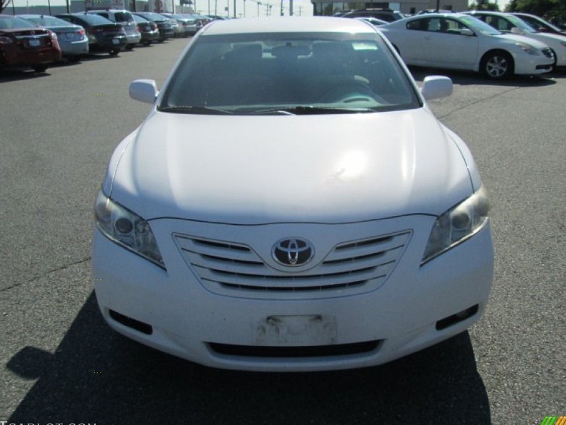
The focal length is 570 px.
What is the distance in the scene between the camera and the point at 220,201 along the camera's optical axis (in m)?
2.35

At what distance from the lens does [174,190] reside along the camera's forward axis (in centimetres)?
244

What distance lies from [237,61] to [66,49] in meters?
15.8

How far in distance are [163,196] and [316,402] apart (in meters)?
1.10

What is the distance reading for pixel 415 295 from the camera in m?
2.23

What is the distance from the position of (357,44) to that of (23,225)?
115 inches

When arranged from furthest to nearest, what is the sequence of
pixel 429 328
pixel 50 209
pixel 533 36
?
pixel 533 36, pixel 50 209, pixel 429 328

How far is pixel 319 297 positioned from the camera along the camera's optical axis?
220 centimetres

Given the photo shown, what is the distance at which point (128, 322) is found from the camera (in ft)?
8.12

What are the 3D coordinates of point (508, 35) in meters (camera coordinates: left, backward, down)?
(-5.22, -13.21, -4.10)

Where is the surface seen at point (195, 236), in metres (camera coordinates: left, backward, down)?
(0.34, -2.27, 0.10)

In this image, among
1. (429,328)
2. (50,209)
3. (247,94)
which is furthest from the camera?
(50,209)

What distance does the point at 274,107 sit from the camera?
11.3 feet

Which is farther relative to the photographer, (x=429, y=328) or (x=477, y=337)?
(x=477, y=337)

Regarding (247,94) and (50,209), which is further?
(50,209)

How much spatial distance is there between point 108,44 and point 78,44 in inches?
113

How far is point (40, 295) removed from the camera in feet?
11.2

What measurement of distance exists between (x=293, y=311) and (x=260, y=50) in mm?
2336

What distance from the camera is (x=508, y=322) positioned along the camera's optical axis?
3.05 metres

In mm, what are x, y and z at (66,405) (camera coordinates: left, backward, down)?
(925, -2463, 824)

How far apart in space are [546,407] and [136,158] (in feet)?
7.07

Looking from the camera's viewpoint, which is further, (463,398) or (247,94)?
(247,94)

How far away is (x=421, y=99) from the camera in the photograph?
3.54m
